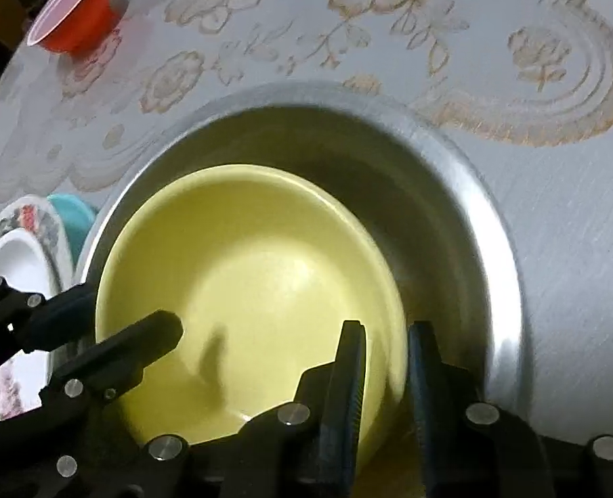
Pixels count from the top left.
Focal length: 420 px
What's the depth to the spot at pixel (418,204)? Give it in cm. I'd say 13.0 centimeters.
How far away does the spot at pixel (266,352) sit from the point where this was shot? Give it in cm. Its depth is about 15.5 centimeters.
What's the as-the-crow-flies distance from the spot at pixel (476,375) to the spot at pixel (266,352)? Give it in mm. roughly 80 millimeters
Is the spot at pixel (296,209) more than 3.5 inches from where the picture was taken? Yes.
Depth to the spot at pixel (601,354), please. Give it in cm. Maybe 12.4 centimeters.
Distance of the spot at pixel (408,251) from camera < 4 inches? No.
